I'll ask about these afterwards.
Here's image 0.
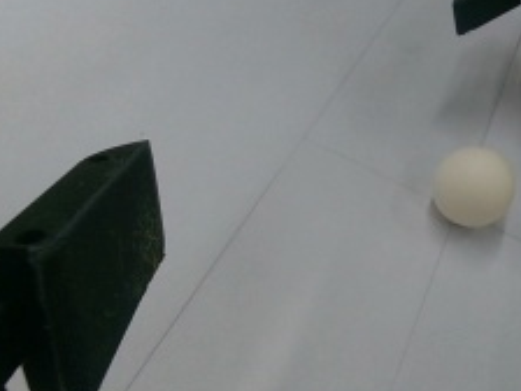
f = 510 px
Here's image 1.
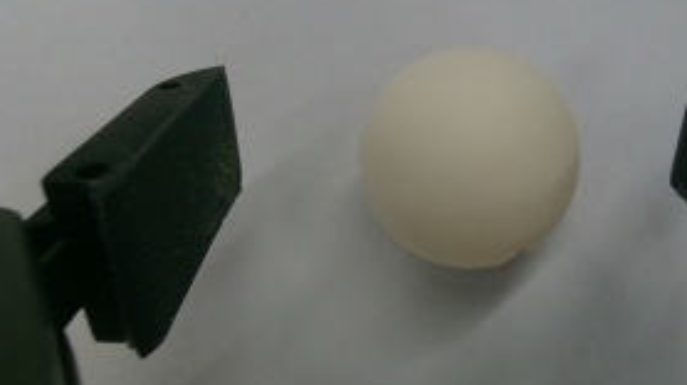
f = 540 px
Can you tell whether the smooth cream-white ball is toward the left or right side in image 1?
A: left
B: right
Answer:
B
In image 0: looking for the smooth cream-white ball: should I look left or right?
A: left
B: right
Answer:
B
